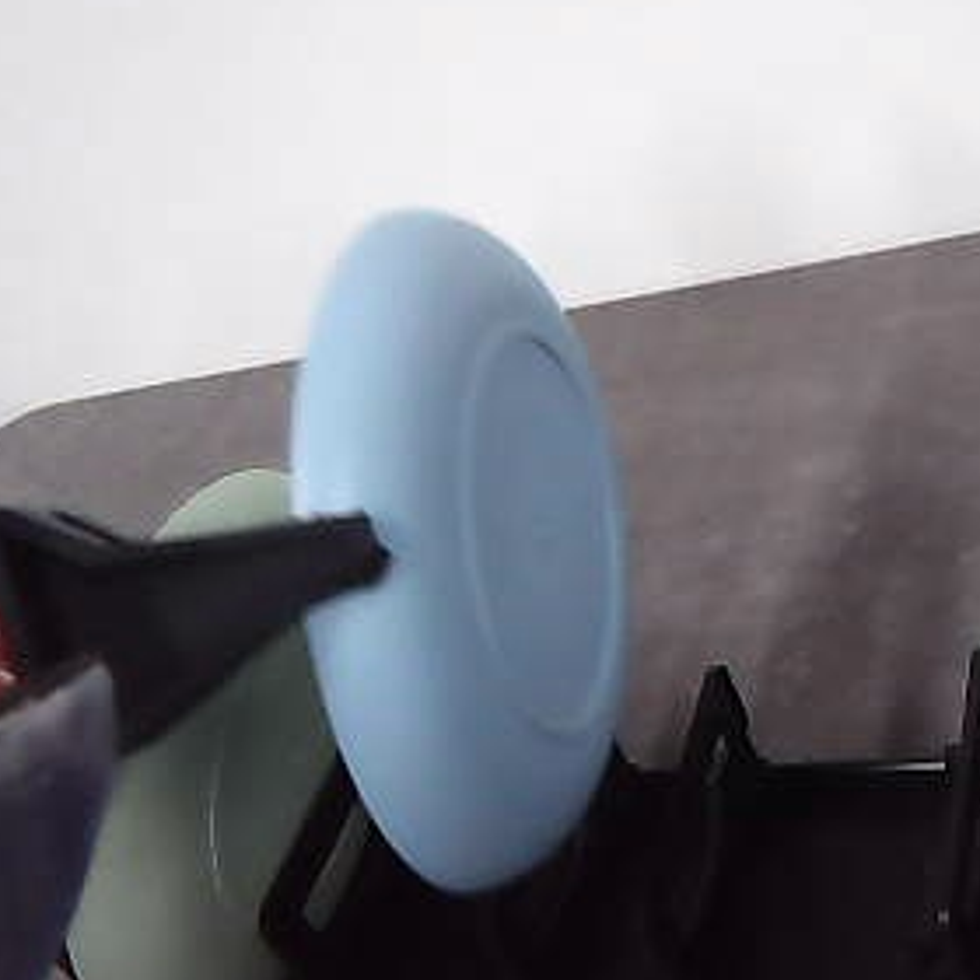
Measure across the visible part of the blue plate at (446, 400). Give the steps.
Physical size: about 18.5 cm
Edges: (434, 215), (491, 884)
Size in the image = sqrt((491 - 434)^2 + (884 - 215)^2) = 671 px
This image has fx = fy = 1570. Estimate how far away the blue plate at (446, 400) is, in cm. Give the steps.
Depth = focal length * physical size / size in the image = 1570 * 18.5 / 671 = 43.3 cm
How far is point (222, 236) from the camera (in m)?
1.004
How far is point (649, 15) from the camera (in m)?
0.839
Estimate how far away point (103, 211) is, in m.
1.013
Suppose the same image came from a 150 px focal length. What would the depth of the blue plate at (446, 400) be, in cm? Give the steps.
Depth = focal length * physical size / size in the image = 150 * 18.5 / 671 = 4.1 cm
